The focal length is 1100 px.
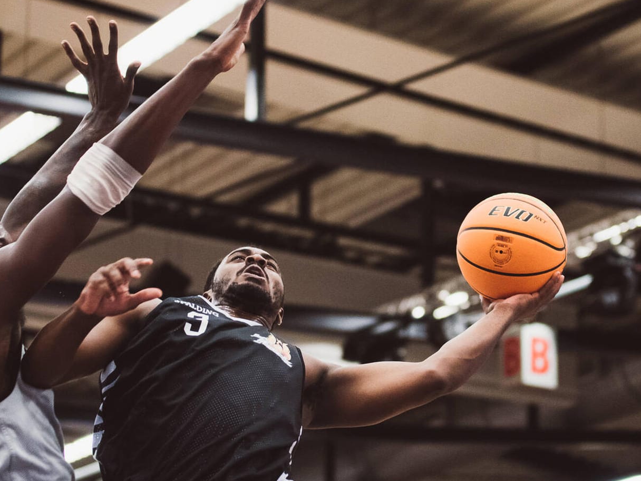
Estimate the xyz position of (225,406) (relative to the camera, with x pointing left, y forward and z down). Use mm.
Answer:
(262, 3040, 461)

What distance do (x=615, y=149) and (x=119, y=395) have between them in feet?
27.3

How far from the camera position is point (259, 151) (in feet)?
22.0

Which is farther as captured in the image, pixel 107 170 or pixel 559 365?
pixel 559 365

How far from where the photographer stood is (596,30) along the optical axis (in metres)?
9.01

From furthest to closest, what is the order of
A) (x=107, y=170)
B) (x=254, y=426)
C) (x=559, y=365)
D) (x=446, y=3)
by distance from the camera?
(x=559, y=365), (x=446, y=3), (x=254, y=426), (x=107, y=170)

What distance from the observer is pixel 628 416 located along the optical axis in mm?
14271

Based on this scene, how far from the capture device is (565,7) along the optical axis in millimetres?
8773

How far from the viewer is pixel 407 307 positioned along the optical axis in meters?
11.0

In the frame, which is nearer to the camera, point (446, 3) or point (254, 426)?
point (254, 426)

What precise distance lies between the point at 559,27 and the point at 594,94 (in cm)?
232

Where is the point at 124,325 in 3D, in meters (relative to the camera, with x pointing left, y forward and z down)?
(0.58, 3.22, 0.25)

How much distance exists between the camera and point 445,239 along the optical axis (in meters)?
13.4

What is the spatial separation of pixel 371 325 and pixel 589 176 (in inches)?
118

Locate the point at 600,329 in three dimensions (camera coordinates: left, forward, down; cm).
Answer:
(-333, 1313, 106)

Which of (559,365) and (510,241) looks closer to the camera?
(510,241)

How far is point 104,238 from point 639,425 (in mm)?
7462

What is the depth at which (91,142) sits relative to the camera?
328 centimetres

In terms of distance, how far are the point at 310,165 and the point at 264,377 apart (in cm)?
864

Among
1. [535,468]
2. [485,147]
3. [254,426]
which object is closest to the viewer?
[254,426]

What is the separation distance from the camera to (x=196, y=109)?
676cm

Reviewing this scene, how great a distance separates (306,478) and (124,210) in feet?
20.6

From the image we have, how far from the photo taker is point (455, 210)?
12.4 metres
